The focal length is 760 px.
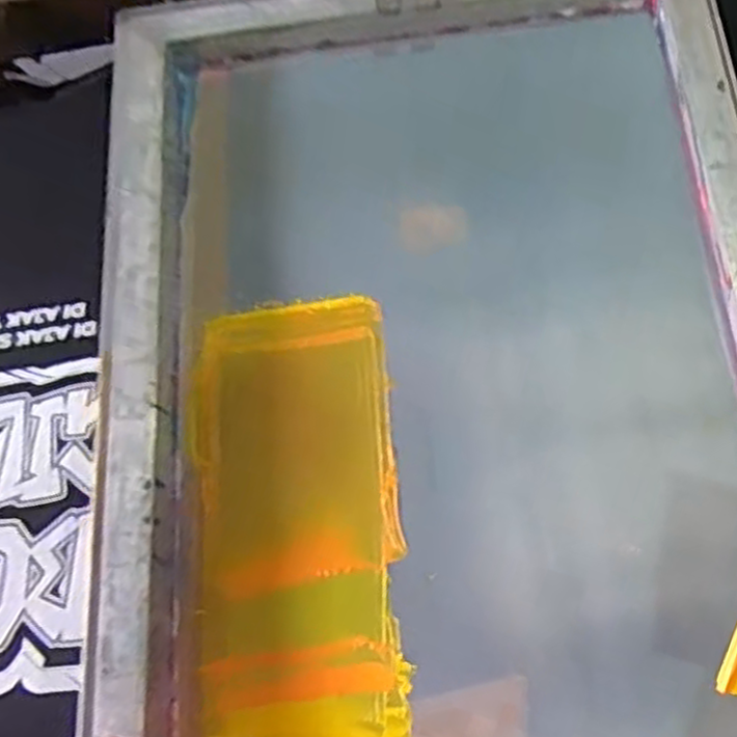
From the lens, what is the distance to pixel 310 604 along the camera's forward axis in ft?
1.589

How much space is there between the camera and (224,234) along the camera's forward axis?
63.4cm

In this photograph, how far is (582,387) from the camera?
52.6cm

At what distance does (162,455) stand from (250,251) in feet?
0.547

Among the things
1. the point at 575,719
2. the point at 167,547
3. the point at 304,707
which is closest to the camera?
the point at 575,719

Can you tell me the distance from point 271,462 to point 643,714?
0.294 metres

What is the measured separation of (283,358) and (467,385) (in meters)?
0.130

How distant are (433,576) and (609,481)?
0.133m

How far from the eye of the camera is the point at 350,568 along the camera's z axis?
1.615 feet

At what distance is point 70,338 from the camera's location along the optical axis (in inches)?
28.51

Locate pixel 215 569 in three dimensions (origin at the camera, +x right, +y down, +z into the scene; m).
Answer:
(-0.094, 0.135, 0.518)

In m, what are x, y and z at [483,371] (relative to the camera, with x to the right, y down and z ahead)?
(0.084, 0.005, 0.543)

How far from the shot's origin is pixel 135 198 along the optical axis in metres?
0.645

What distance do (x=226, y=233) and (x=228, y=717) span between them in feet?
1.143

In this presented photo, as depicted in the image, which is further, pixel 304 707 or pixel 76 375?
pixel 76 375

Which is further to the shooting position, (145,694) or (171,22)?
(171,22)

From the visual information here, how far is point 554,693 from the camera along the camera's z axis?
1.391 feet

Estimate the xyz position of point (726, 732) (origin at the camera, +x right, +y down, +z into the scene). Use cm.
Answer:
(20.8, 21.5, 38.3)

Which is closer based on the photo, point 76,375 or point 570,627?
point 570,627

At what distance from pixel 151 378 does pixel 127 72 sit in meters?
0.262

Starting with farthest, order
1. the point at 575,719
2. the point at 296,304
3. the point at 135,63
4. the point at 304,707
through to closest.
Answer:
the point at 135,63, the point at 296,304, the point at 304,707, the point at 575,719

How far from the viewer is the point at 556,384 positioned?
531mm

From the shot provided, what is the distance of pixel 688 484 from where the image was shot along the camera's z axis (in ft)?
1.525
